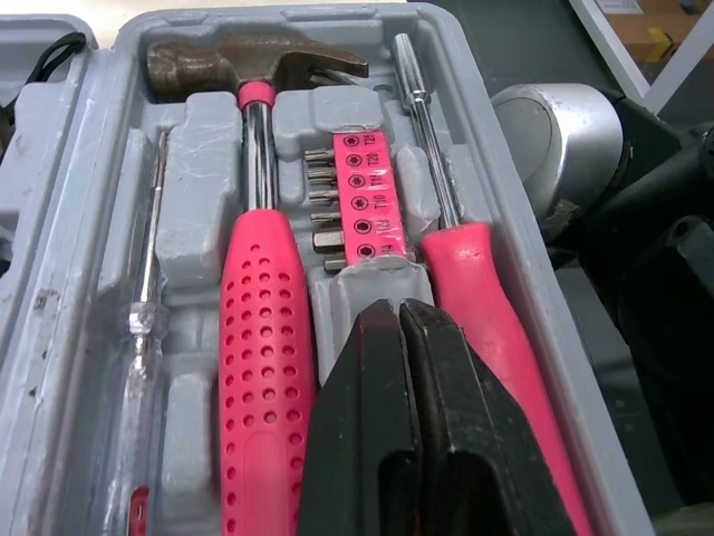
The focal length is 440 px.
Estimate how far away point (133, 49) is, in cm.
14.3
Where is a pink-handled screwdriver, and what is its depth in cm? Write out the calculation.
Position in the image: (457, 251)
Opposite edges: (440, 304), (499, 283)
Apparent size = √((499 - 440)² + (304 - 283)²) = 63 px
Physical size ≈ 1.5 cm
Depth = focal length · physical size / apparent size = 440 · 1.5 / 63 = 10.5 cm
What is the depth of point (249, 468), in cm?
8.6
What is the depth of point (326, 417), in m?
0.065
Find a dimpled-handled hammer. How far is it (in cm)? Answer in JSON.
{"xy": [266, 376], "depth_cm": 9.5}
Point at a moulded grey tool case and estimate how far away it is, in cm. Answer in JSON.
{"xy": [65, 296], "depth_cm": 9.8}
